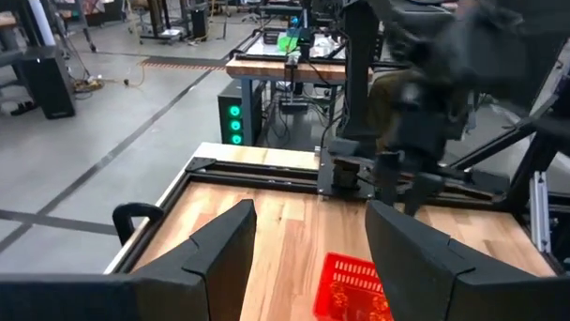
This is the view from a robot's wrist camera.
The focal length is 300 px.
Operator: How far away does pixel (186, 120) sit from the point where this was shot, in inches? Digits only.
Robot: 120.5
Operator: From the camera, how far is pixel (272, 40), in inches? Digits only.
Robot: 84.5
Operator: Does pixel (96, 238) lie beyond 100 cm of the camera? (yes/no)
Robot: yes
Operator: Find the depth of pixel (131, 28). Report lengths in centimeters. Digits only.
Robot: 597.2
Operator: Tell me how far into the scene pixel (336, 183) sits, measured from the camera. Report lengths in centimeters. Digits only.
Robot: 69.3
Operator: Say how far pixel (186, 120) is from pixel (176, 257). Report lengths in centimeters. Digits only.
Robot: 317.9
